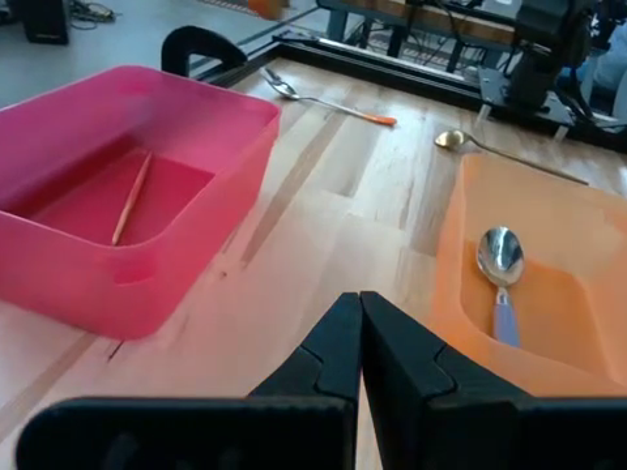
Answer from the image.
How far away from the viewer does the purple-handled spoon near 500,266 sit? In millimeters, please. Just the number.
=> 290
Of the spot at 254,192 and the spot at 204,346, which has the smaller depth?
=> spot at 204,346
Please report the distance between the lens and the spot at 609,388. In millimeters, please. Just the number.
=> 151
As seen in the photo, which lies farther from the camera: the spot at 388,206 or the spot at 413,259?
=> spot at 388,206
